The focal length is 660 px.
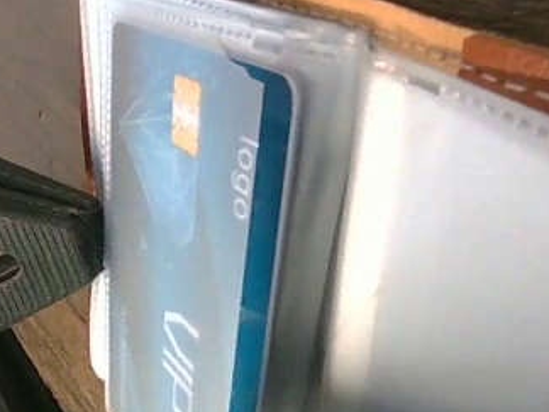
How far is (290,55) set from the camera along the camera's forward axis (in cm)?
8.8

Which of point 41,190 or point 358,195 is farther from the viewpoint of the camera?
point 41,190

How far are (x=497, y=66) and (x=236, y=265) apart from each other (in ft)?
0.153

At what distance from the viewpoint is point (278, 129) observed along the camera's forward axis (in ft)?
0.290

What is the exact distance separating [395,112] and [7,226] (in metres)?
0.084

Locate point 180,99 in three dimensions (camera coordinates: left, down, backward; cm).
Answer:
(1.5, -1.7, -10.6)

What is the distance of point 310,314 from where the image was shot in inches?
3.70

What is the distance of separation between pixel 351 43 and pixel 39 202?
0.255 ft

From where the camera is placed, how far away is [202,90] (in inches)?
3.98

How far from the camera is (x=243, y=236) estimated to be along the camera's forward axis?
0.315ft

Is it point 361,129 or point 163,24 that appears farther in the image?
point 163,24

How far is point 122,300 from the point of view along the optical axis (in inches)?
5.34

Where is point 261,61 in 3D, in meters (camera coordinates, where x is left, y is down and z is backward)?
(0.002, -0.019, -0.091)

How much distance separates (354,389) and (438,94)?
4.1cm

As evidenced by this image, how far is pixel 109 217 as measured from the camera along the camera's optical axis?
0.135 metres

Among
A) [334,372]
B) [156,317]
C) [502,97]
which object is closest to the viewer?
[502,97]

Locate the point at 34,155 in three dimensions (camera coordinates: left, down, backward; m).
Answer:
(0.075, -0.016, -0.205)

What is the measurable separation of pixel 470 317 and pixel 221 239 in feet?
0.134

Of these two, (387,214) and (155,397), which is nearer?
(387,214)

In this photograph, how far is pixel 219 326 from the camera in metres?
0.103

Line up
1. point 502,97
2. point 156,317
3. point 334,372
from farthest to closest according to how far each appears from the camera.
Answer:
point 156,317 > point 334,372 > point 502,97

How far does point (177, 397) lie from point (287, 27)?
0.225ft

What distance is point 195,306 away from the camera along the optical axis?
0.359ft
